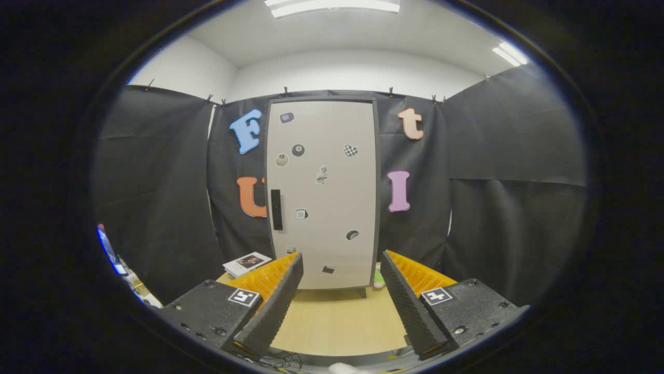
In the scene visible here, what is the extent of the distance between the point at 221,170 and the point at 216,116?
1.768 ft

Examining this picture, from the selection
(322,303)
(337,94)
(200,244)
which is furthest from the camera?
(337,94)

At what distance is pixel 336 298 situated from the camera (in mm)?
671

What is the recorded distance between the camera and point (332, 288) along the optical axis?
23.40 inches

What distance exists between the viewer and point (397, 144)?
110.6 cm

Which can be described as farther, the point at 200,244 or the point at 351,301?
the point at 200,244

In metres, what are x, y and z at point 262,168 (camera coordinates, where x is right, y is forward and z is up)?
(-0.481, 1.020, 0.187)

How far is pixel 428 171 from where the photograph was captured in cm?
114.8

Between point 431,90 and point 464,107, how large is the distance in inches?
17.13

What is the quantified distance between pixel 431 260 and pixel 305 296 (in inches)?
43.53

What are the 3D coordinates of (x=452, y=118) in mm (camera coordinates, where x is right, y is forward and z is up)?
(921, 994, 691)

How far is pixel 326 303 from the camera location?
2.066 feet

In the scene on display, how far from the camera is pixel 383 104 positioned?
43.08 inches

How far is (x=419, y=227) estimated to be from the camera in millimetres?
1177

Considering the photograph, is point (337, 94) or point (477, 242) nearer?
point (477, 242)

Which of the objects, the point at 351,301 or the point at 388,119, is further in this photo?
the point at 388,119

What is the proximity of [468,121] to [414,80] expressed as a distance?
2.213 ft

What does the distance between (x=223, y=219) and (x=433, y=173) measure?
63.43 inches

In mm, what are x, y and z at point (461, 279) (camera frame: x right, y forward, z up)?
(1000, 908, -788)

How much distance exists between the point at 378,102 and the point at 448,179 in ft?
2.879

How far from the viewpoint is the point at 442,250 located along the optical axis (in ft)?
3.874

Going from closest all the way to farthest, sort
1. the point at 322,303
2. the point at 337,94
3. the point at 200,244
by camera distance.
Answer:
the point at 322,303
the point at 200,244
the point at 337,94

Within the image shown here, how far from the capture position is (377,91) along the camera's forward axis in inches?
43.23
